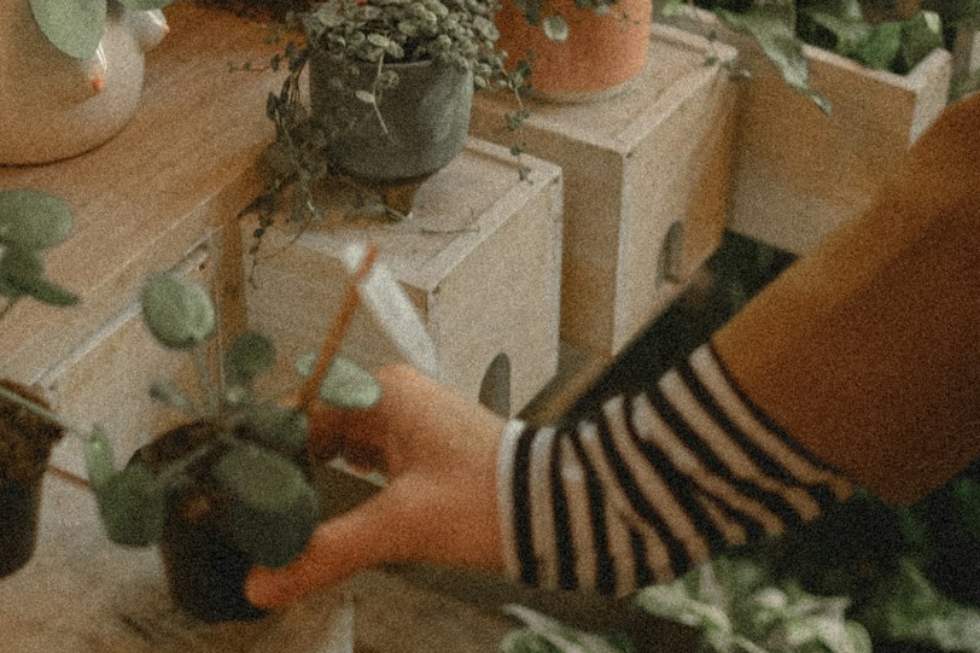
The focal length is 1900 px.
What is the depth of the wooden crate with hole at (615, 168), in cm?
148.3
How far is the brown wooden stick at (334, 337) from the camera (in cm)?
96.5
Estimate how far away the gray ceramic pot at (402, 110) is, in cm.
128.5
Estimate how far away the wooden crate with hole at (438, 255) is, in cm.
133.3
